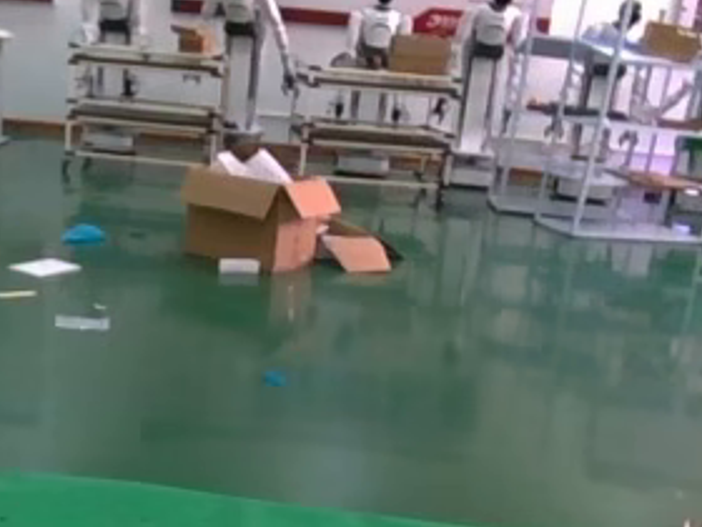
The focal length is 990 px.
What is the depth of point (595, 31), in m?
5.46
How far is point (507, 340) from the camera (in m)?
3.85
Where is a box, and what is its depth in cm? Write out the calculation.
Position in the image: (239, 219)
Opposite edges: (186, 215), (319, 227)
Apparent span = √((319 − 186)² + (227 − 215)²) = 134 px
Real span ≈ 58.7 cm
Depth = focal length × real span / apparent span = 990 × 58.7 / 134 = 433.7 cm
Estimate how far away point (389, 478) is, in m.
2.71
